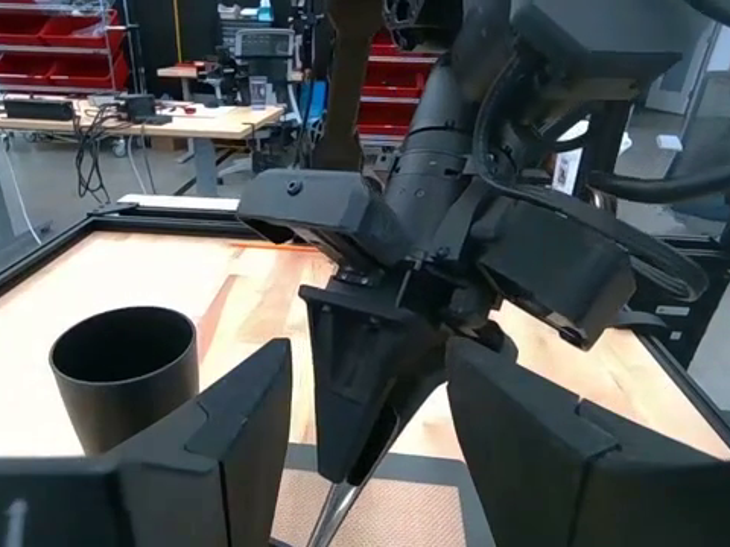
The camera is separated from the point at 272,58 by 339 cm.
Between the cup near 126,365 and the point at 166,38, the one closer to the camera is the cup near 126,365.
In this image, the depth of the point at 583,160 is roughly 70 cm.
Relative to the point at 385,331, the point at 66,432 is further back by 17 cm.
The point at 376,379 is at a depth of 20 cm.
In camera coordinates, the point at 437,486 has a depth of 35 cm.
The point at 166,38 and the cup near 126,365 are 516 cm apart.
